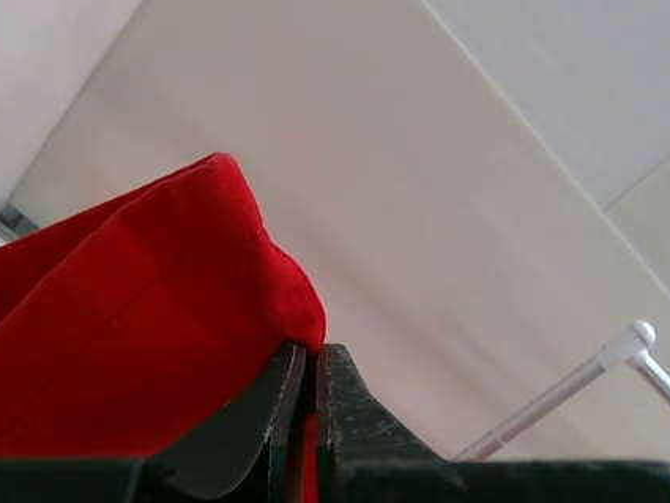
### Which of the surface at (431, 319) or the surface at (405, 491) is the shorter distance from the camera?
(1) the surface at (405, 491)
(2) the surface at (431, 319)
(1)

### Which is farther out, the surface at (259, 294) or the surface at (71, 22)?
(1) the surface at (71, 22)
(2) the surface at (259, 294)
(1)

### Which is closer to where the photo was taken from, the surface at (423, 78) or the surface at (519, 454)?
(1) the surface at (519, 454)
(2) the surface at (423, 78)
(2)

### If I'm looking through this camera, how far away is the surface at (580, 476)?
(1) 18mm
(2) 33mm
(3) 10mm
(2)

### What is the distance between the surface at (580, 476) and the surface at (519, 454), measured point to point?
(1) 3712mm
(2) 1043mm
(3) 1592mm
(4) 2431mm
(2)

